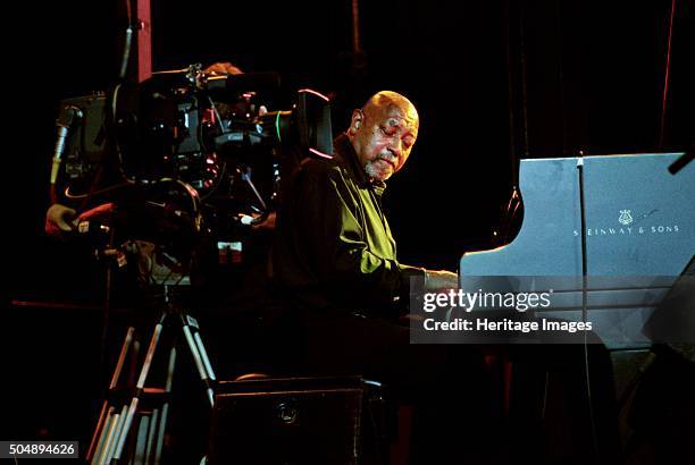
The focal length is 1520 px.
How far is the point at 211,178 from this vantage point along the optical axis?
5922mm

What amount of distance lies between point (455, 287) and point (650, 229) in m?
0.81

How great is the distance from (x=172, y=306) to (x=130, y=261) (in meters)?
0.24

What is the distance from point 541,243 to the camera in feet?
15.9

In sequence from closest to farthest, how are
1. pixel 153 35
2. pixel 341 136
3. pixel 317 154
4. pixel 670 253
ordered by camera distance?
pixel 670 253, pixel 317 154, pixel 341 136, pixel 153 35

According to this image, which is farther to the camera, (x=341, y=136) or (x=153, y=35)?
(x=153, y=35)

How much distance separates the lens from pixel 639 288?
4684 mm

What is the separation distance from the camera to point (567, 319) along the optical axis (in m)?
4.73

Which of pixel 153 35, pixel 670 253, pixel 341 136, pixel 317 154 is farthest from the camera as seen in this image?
pixel 153 35

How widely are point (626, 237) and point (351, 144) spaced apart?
215 centimetres

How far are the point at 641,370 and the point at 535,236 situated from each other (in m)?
0.54

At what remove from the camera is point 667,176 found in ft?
15.6

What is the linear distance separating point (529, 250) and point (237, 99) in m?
1.49

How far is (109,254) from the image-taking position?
5.86m

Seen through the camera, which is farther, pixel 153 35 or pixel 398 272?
pixel 153 35

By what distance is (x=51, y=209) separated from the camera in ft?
19.4

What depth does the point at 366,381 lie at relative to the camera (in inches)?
178

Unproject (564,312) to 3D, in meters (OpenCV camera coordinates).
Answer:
(0.68, 0.25, 4.71)

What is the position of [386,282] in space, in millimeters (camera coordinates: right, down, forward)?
(144, 186, 5574)

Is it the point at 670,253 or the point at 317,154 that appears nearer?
the point at 670,253

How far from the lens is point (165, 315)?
5895 millimetres

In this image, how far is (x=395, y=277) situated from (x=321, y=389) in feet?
3.96

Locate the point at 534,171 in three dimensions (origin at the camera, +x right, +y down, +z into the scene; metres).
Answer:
(0.61, -0.20, 4.91)
